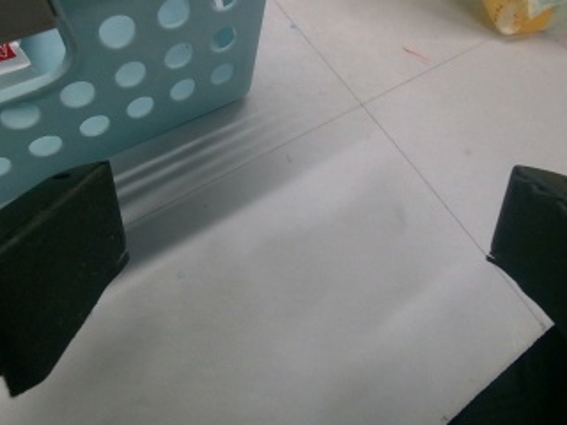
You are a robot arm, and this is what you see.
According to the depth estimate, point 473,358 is 12.5 cm from the camera.
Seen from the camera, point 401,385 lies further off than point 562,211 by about 5.8 cm.
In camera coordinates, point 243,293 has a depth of 12.3 cm.
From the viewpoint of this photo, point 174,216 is 13.0 cm away.
